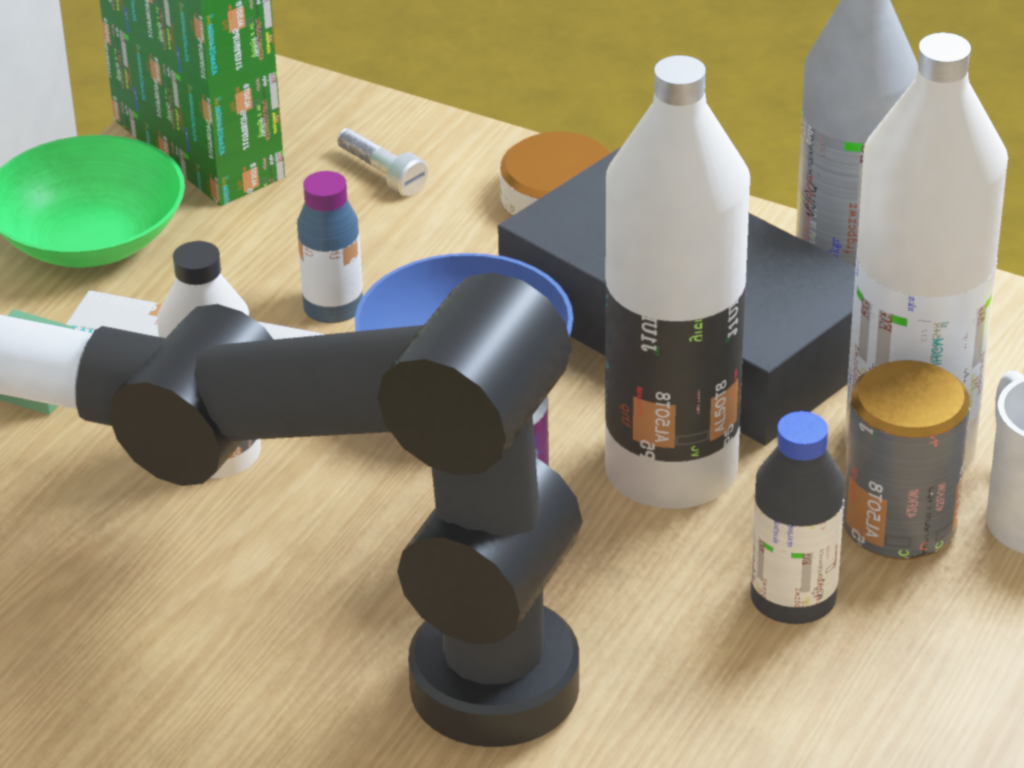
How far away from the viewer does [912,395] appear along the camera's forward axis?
1862 mm

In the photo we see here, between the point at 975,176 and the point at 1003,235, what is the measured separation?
1793 mm

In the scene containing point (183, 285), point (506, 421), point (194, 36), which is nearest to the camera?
point (506, 421)

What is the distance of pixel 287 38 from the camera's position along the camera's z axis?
12.955ft

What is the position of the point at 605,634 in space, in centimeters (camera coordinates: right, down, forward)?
(5.8, 15.6, 185.9)

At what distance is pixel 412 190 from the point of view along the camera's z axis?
7.282 ft

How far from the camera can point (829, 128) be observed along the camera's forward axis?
6.585 ft

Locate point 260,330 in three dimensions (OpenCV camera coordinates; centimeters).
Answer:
(-15.6, -3.3, 185.6)

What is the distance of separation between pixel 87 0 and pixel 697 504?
227.1 cm

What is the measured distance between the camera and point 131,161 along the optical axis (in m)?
2.22

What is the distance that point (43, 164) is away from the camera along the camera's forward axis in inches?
87.13

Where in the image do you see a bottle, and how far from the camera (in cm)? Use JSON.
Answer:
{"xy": [797, 524], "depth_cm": 181.1}

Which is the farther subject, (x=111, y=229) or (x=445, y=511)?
(x=111, y=229)

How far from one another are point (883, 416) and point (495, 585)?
29.5cm

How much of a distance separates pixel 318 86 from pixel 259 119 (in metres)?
0.15

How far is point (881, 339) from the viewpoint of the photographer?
190.1 centimetres

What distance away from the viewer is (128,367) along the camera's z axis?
6.027 feet

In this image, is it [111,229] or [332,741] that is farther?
[111,229]
